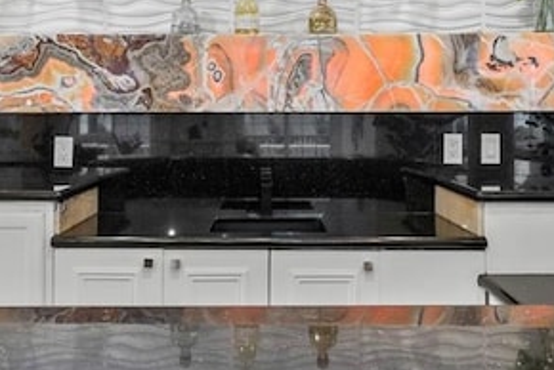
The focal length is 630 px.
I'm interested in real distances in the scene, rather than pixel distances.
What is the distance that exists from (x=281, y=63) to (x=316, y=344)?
202 cm

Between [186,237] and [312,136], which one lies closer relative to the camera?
[186,237]

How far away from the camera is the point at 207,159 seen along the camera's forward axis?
2.91 m

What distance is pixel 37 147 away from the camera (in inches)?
114

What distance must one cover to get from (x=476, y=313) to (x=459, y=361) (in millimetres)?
192

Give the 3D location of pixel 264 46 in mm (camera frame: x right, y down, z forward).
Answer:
(-51, -580, 2583)

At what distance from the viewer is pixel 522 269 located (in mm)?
2273

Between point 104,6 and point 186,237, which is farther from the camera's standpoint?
point 104,6

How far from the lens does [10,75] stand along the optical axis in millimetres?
2603

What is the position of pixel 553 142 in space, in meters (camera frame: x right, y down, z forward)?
(1.25, -0.20, 2.88)

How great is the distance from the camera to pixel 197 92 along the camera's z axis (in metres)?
2.61

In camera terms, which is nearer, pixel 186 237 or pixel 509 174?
pixel 186 237

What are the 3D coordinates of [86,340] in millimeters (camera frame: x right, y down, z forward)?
(-198, 158, 685)

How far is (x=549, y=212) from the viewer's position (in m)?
2.27

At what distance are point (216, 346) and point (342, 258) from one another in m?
1.61

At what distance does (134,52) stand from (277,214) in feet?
3.05

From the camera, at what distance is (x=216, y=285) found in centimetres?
225

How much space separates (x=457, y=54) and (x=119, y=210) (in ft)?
5.34

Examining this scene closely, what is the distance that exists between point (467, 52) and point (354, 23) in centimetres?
57

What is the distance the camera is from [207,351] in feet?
2.14

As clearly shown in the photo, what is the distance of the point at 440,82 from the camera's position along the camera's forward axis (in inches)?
103
